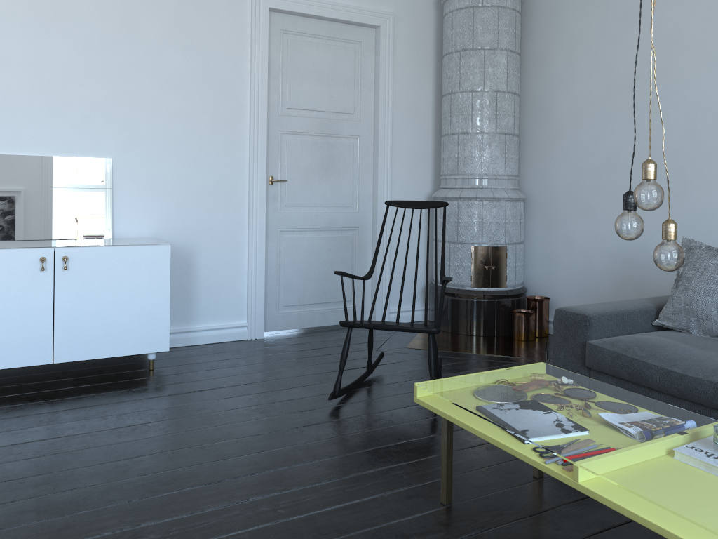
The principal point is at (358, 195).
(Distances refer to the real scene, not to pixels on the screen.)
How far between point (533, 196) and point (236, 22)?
2.59 meters

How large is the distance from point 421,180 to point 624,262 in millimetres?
1679

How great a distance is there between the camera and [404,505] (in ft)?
6.81

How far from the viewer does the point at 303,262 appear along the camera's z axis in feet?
15.2

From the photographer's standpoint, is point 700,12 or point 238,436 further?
point 700,12

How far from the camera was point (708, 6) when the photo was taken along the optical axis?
11.9ft

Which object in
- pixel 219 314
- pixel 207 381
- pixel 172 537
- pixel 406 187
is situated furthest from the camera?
pixel 406 187

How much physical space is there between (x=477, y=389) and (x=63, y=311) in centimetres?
769

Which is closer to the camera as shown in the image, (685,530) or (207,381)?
(685,530)

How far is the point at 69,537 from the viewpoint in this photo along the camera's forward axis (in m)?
1.86

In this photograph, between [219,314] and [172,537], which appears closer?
[172,537]

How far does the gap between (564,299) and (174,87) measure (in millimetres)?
3149

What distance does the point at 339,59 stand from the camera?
15.6 feet

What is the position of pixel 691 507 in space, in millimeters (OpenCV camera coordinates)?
(4752, 4451, 8818)

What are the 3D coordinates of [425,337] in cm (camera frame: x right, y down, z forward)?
(48, 103, 448)

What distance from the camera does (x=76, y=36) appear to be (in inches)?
150

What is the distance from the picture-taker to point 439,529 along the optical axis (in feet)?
6.33

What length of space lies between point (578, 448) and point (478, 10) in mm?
7488

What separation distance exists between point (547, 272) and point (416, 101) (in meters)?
1.70

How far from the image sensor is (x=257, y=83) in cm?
435

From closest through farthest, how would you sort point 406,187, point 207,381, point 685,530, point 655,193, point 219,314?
point 685,530 < point 655,193 < point 207,381 < point 219,314 < point 406,187

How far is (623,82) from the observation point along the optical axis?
4.13 metres

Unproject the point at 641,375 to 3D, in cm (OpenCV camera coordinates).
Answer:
(121, 77, 265)
